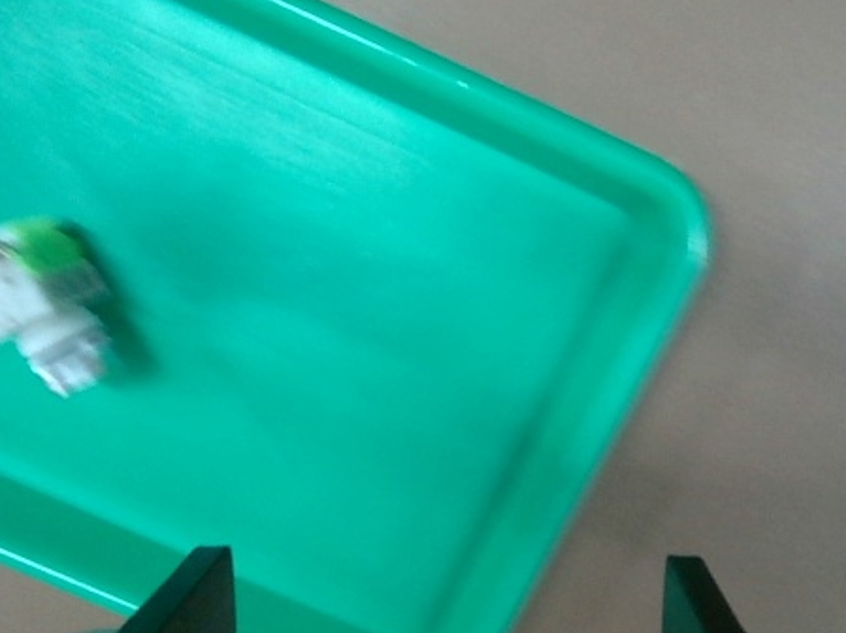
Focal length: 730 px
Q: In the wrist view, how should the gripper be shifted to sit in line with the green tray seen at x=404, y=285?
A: 2.5 cm to the left, 6.5 cm up
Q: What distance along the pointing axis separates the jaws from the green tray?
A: 12.3 cm
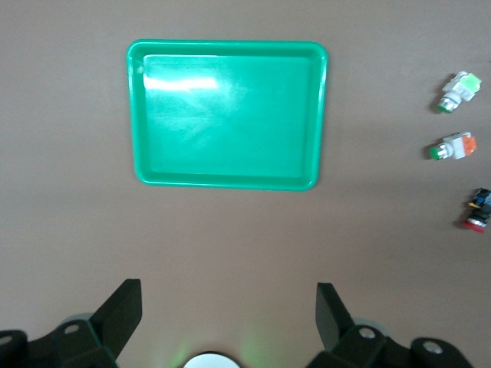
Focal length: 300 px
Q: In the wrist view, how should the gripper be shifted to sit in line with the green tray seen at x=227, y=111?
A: 2.7 cm to the left, 16.6 cm up
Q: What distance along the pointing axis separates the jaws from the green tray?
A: 39.0 cm
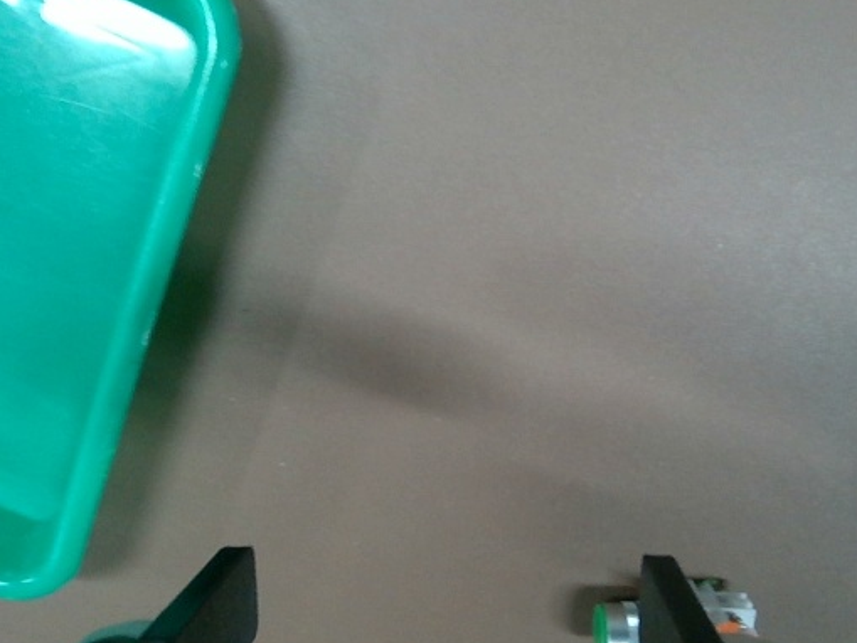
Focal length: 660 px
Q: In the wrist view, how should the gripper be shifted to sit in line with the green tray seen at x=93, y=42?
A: 12.8 cm to the left, 16.2 cm up
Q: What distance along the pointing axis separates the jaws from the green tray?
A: 7.6 cm
